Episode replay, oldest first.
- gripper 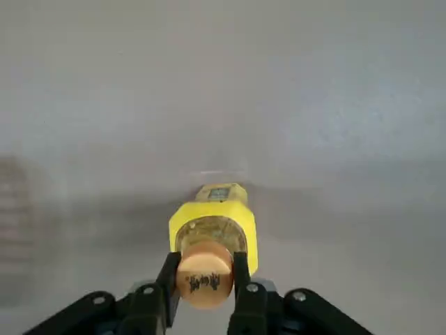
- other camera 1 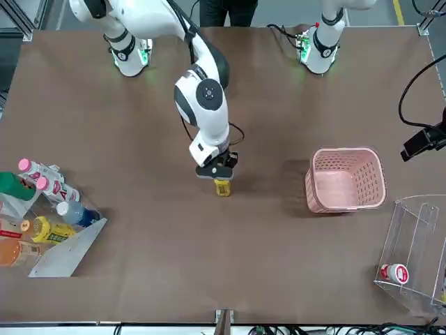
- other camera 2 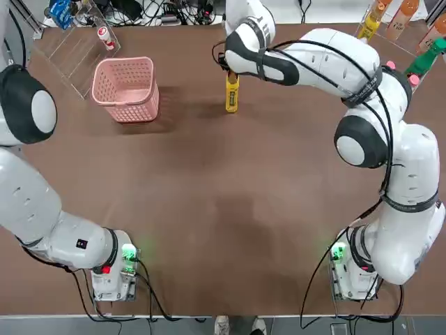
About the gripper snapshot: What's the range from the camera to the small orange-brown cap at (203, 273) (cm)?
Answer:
13.3 cm
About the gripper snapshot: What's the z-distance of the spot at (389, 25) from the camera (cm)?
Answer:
33.5 cm
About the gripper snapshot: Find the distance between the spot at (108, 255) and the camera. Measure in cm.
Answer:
36.2 cm
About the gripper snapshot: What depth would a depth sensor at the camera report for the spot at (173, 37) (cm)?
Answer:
35.1 cm
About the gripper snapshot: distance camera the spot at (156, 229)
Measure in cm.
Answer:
35.7 cm
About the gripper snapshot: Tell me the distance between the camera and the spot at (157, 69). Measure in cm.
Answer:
35.2 cm
